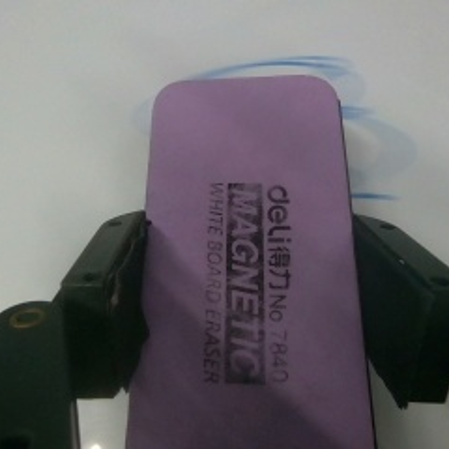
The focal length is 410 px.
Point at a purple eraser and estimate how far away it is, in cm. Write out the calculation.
Position in the image: (251, 378)
Opposite edges: (146, 262), (354, 262)
Size in the image = 354 − 146 = 208 px
True size ≈ 4.3 cm
Distance = focal length × true size ÷ size in the image = 410 × 4.3 ÷ 208 = 8.5 cm
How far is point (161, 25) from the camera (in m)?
0.159
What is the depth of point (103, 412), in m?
0.113
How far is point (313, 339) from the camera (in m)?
0.079
